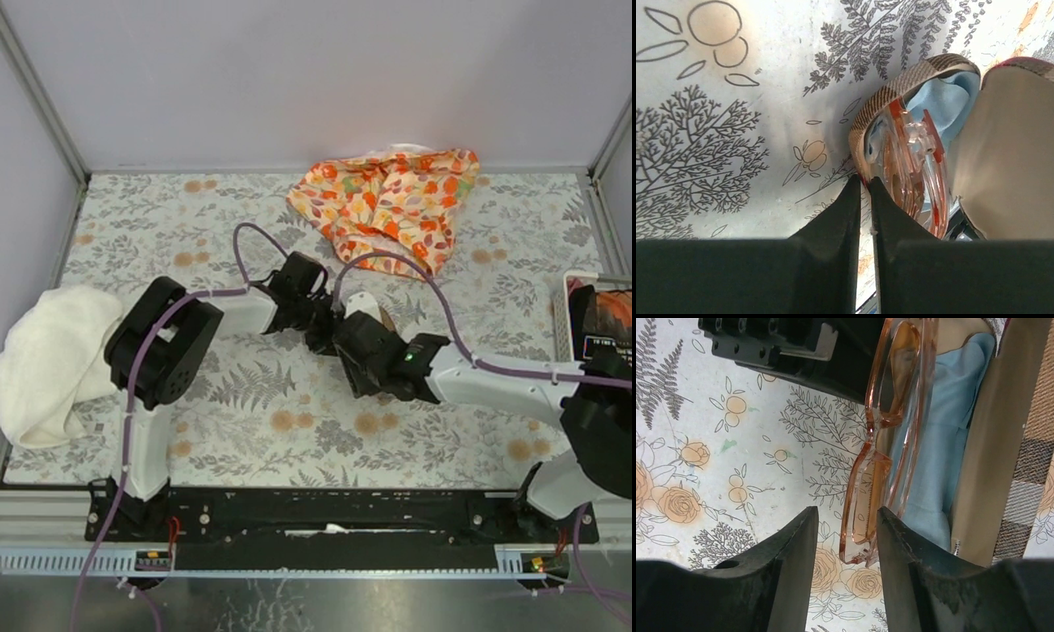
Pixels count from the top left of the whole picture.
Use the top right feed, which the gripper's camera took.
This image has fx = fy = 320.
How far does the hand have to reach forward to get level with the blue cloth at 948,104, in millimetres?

The gripper's remaining advance to be level with the blue cloth at 948,104 is 21 millimetres.

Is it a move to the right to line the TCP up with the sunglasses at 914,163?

yes

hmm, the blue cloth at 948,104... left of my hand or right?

From the hand's current position, the blue cloth at 948,104 is to the right.

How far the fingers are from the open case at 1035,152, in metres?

The open case at 1035,152 lies roughly 0.076 metres from the fingertips.

